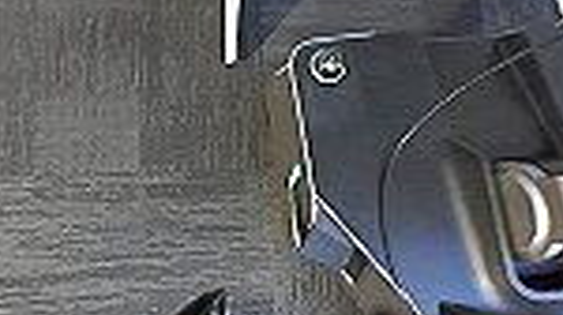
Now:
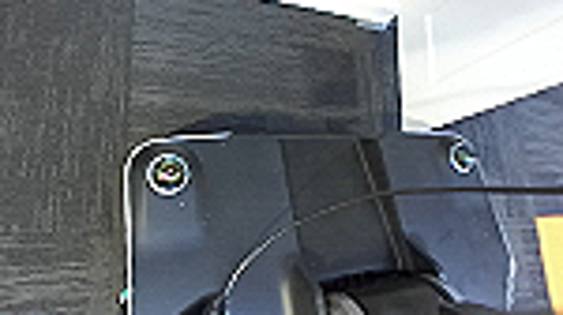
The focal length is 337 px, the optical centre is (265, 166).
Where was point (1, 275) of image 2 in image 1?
[179, 204]
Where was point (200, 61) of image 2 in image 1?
[321, 11]
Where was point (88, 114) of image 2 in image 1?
[229, 68]
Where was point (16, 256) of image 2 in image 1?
[187, 189]
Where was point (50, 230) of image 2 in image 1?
[210, 168]
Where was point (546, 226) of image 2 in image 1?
out of view
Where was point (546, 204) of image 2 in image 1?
out of view
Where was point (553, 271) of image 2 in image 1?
out of view
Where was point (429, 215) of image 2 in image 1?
out of view
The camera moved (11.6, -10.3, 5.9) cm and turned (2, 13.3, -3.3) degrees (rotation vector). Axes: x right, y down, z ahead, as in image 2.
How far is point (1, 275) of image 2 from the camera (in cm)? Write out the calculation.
Match in image 1: (179, 204)
Lens distortion: small
Corrected for the turn = (179, 204) rotated by (-2, -13.3, 3.3) degrees = (85, 212)
Shift in x = 85 - 1 = 84 px
Pixels from centre = 85 - 265 = -180 px
Depth = (focal length × move right - pixels from centre × move ahead) / shift = (337 × 11.6 - (-180) × 5.9) / 84 = (3909.2 - (-1062)) / 84 = 4971.2 / 84 = 59.2 cm
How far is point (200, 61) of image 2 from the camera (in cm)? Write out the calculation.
Match in image 1: (321, 11)
Lens distortion: small
Corrected for the turn = (321, 11) rotated by (-2, -13.3, 3.3) degrees = (250, 28)
Shift in x = 250 - 200 = 50 px
Pixels from centre = 250 - 265 = -15 px
Depth = (focal length × move right - pixels from centre × move ahead) / shift = (337 × 11.6 - (-15) × 5.9) / 50 = (3909.2 - (-88.5)) / 50 = 3997.7 / 50 = 80.0 cm
